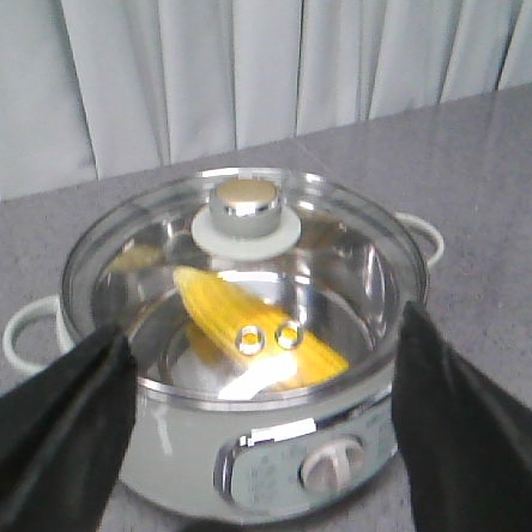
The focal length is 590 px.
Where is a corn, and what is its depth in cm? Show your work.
Pixel: (252, 330)
Endpoints: (231, 359), (271, 306)
Apparent span = √((271 − 231)² + (359 − 306)²) = 66 px
Real span ≈ 4.8 cm
Depth = focal length × real span ÷ apparent span = 590 × 4.8 ÷ 66 = 42.9 cm
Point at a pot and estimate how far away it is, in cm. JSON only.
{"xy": [263, 424], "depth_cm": 30.2}
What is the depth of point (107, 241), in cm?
41.5
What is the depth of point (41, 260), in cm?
60.7
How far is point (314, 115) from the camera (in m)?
0.846
